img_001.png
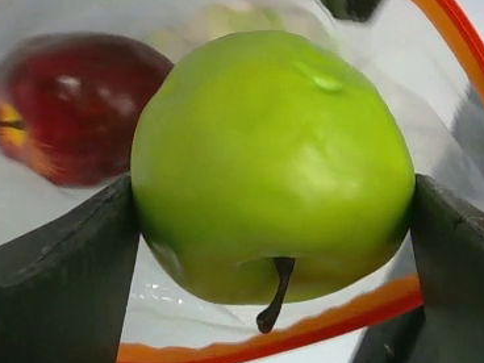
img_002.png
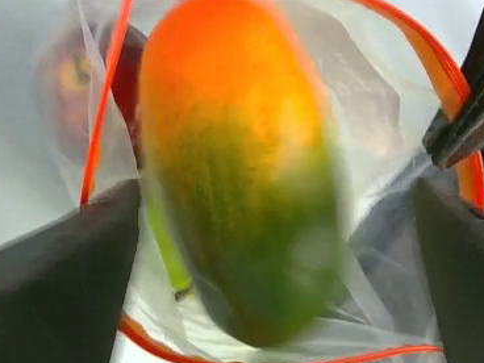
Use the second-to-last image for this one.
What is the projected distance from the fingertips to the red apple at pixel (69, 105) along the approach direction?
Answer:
2.3 inches
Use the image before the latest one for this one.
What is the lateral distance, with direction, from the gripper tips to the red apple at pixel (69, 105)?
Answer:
left by 3.4 inches
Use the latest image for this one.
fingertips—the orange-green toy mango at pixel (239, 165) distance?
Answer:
0.5 inches
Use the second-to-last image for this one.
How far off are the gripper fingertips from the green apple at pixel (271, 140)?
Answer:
1.5 inches
